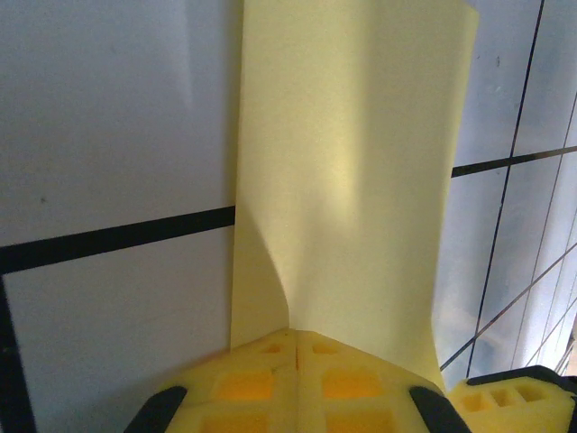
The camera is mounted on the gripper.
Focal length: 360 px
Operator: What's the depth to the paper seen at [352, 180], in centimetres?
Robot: 9.5 centimetres
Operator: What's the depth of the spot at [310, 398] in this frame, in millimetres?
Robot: 61 millimetres
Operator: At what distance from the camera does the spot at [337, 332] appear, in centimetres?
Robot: 10.8 centimetres
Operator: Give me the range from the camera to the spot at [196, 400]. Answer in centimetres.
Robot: 6.0 centimetres
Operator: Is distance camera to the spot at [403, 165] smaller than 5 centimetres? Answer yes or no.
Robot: No
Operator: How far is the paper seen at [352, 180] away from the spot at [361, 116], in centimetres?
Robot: 1.7 centimetres
